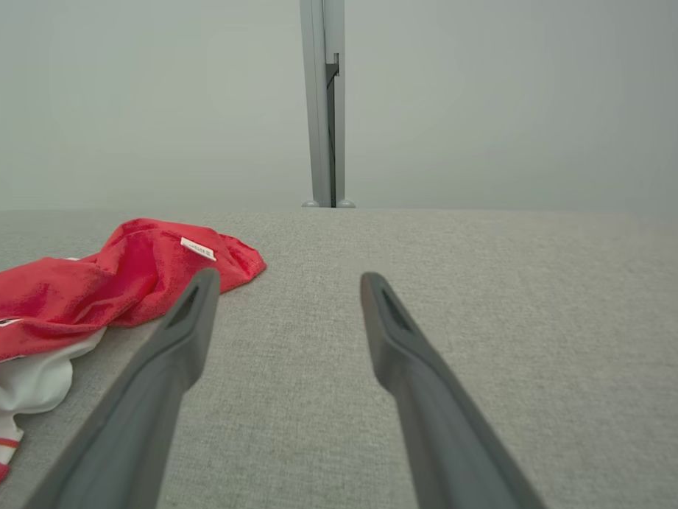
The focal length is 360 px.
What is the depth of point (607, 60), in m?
0.494
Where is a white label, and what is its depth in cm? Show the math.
Position in the image: (188, 244)
Opposite edges: (181, 241), (214, 256)
Span in pixels = sqrt((214 - 181)^2 + (256 - 241)^2) = 36 px
Real span ≈ 2.6 cm
Depth = focal length * real span / span in pixels = 360 * 2.6 / 36 = 26.0 cm
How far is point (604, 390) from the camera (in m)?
0.185
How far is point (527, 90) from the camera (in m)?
0.539
